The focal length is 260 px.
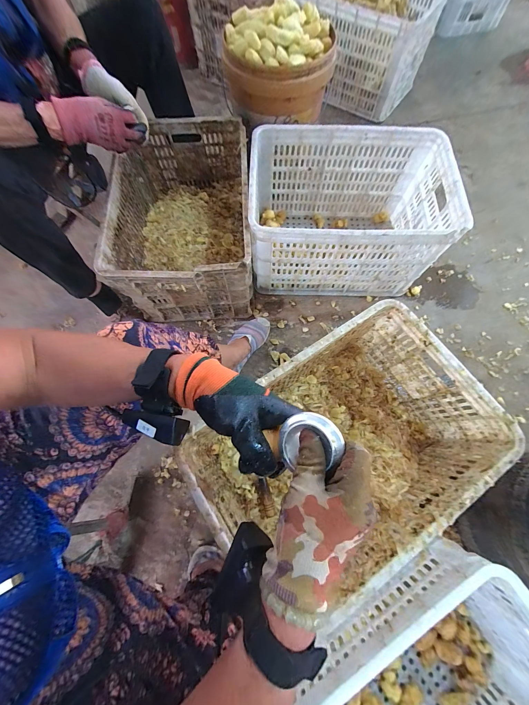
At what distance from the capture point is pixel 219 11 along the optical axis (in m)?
1.02

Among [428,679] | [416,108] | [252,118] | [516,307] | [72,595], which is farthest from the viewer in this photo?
[416,108]

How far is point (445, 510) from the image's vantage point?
414 millimetres

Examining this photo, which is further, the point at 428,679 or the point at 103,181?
the point at 103,181

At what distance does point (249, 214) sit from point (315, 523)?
1.987 feet

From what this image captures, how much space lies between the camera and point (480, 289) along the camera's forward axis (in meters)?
0.86

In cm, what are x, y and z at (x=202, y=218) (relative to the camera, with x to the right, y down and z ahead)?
(-20.4, -44.4, 85.2)

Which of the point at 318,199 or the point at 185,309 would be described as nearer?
the point at 185,309

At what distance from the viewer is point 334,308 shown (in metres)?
0.84

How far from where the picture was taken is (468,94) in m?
1.17

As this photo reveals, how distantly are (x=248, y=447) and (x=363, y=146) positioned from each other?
88.8 centimetres

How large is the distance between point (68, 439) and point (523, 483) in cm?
76.0

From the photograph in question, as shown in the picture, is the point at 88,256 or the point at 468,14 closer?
the point at 88,256

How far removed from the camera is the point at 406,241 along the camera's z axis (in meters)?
0.62

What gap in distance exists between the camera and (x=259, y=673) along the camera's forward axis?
0.18 meters

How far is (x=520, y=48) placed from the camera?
1280mm

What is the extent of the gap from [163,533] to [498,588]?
0.68m

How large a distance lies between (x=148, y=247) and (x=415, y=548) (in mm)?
933

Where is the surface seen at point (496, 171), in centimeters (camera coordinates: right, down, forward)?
(91.2, -71.2, 101.4)

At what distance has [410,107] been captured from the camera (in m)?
1.15

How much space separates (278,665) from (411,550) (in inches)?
12.43

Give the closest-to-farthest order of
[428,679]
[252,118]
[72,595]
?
[72,595], [428,679], [252,118]

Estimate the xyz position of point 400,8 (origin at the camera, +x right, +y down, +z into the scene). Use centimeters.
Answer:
(55.9, -141.0, 105.6)
